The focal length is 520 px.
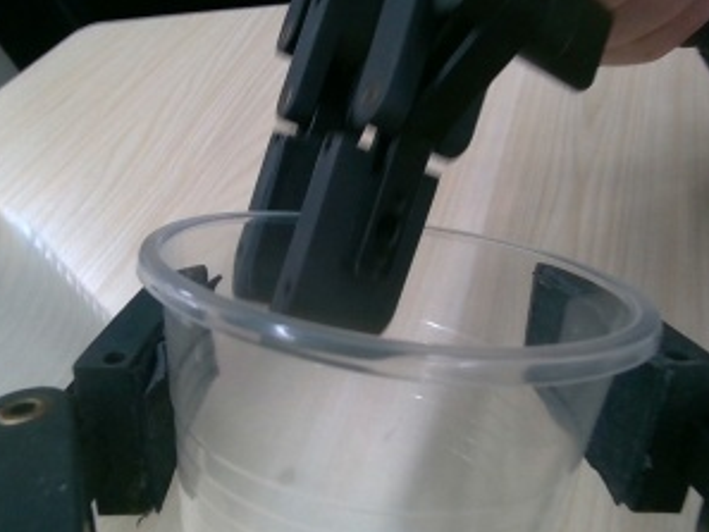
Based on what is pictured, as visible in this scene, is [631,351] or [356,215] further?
[356,215]

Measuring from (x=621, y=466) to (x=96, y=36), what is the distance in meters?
0.61

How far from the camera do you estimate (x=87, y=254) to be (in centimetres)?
28.5

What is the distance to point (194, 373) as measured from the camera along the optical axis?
2.61 inches

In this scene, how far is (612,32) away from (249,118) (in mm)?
264

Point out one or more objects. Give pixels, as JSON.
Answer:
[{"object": "clear plastic cup", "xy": [387, 459]}]

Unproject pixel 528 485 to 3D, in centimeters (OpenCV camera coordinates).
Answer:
(2.2, 2.7, 6.6)

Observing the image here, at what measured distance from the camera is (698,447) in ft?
0.24

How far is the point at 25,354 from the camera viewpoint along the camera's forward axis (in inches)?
5.29

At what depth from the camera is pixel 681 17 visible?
0.437 ft

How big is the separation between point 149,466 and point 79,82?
1.590 feet

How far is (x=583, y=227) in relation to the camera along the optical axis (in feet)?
0.77

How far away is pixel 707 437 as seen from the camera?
7.1 centimetres

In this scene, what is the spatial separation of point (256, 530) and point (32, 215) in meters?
0.33

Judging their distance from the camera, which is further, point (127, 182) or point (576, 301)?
point (127, 182)

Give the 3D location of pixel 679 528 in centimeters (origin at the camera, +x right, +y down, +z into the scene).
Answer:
(8.7, 7.0, 14.4)

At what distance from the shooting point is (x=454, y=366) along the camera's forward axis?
0.180 feet

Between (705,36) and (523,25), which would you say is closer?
(523,25)
